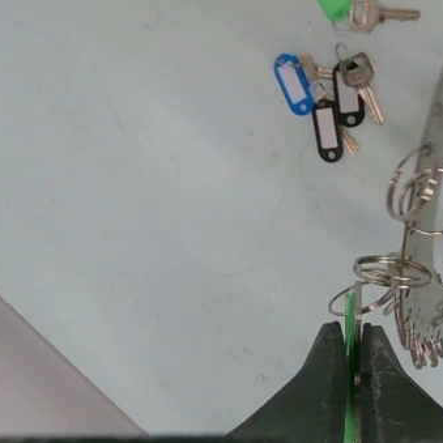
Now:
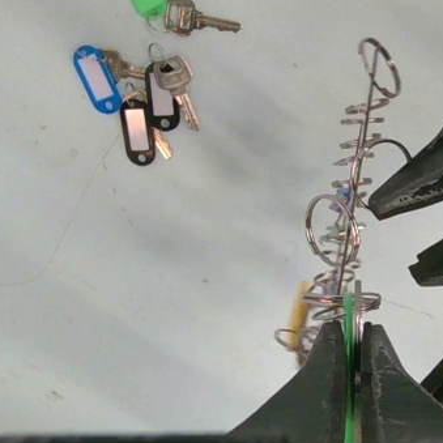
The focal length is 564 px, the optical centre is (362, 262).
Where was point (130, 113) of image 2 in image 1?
[320, 112]
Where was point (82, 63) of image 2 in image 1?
[281, 70]
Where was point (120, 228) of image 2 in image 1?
[314, 223]
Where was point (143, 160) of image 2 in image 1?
[332, 156]
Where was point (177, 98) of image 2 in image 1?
[361, 94]
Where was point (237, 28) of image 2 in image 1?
[416, 16]
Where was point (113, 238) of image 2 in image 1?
[307, 233]
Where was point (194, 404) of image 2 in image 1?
hidden
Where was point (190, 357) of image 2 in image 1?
hidden
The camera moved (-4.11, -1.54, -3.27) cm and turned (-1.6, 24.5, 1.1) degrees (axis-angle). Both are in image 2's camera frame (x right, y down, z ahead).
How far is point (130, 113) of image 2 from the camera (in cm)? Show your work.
Same point in image 1: (320, 112)
Lens distortion: small
Without the rotation = (320, 112) rotated by (1.6, -24.5, -1.1) degrees = (47, 76)
Disparity in x = 47 - 130 = -83 px
Pixels from centre = 47 - 362 = -315 px
Depth = (focal length * move right - pixels from centre * move ahead) / disparity = (564 * (-4.11) - (-315) * (-3.27)) / (-83) = (-2318.04 - 1030.05) / (-83) = -3348.09 / (-83) = 40.3 cm
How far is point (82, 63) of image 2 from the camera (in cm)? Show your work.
Same point in image 1: (281, 70)
Lens distortion: small
Without the rotation = (281, 70) rotated by (1.6, -24.5, -1.1) degrees = (-7, 20)
Disparity in x = -7 - 82 = -89 px
Pixels from centre = -7 - 362 = -369 px
Depth = (focal length * move right - pixels from centre * move ahead) / disparity = (564 * (-4.11) - (-369) * (-3.27)) / (-89) = (-2318.04 - 1206.63) / (-89) = -3524.67 / (-89) = 39.6 cm
